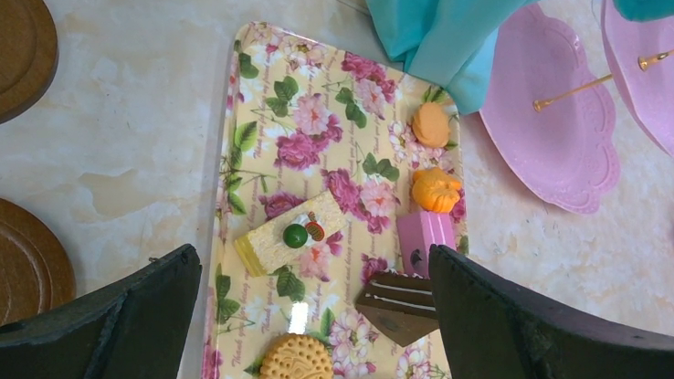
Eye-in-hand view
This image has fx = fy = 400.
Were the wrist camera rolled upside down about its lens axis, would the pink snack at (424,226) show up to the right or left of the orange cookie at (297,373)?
left

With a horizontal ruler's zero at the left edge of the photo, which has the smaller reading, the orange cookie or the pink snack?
the orange cookie

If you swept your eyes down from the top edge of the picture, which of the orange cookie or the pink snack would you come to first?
the pink snack

